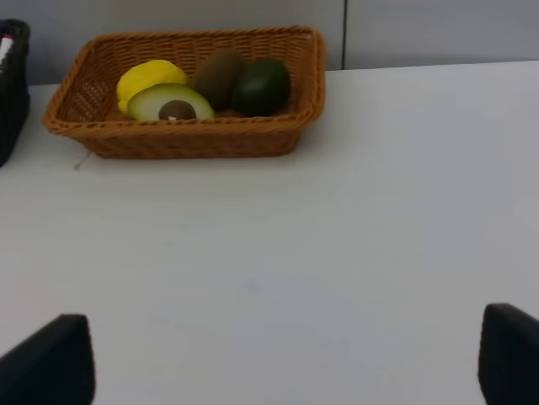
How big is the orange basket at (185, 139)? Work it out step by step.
Real size ≈ 28.8 cm
Edges: (50, 101), (325, 89)
Apparent size = √((325 − 50)² + (101 − 89)²) = 275 px
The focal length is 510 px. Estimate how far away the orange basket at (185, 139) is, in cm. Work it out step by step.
Distance = focal length × real size / apparent size = 510 × 28.8 / 275 = 53.4 cm
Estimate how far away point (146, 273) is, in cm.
46.7
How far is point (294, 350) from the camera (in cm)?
40.6
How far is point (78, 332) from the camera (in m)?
0.112
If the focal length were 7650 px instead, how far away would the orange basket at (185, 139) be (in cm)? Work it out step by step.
Distance = focal length × real size / apparent size = 7650 × 28.8 / 275 = 801.2 cm
